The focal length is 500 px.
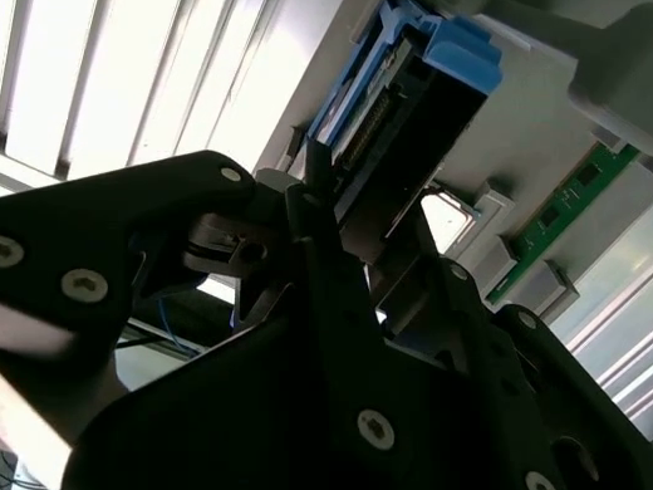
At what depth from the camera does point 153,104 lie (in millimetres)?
274

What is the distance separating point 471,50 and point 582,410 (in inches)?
3.22

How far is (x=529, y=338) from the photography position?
115 millimetres

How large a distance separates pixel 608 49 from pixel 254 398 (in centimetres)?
11.9

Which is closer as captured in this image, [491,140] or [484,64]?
[484,64]

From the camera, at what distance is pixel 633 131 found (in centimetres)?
12.6

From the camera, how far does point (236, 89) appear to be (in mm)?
267

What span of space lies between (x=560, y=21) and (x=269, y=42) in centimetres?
14.5

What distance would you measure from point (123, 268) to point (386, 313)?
0.076m

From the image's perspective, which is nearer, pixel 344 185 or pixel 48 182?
pixel 344 185

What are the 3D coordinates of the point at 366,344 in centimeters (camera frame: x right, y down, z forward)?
(0.6, 1.6, 8.0)

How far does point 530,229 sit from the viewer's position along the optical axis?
28.8 centimetres

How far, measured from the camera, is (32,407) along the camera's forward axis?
2.45 inches

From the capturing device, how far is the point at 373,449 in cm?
6.3

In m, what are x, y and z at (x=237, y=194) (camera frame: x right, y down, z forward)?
(-0.019, -0.011, 0.107)

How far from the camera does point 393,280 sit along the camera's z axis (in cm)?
13.6

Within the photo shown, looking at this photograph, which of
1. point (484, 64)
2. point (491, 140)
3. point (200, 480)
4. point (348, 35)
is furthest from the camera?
point (491, 140)
